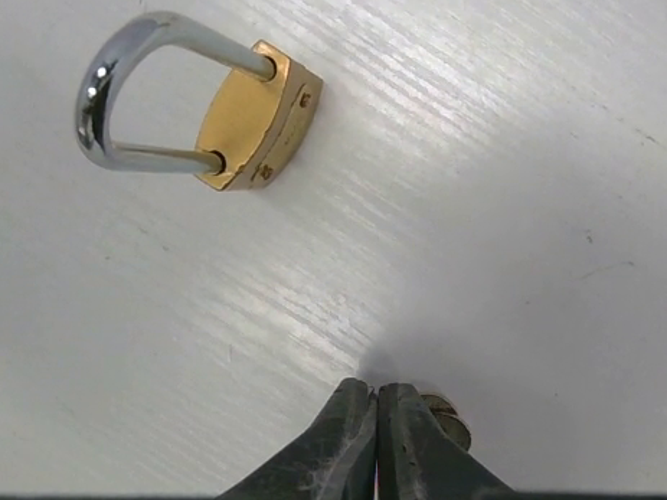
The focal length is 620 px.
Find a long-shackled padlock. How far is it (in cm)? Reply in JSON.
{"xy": [262, 108], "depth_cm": 11.8}
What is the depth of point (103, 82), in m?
0.076
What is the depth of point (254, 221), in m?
0.149
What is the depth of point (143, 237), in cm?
15.4
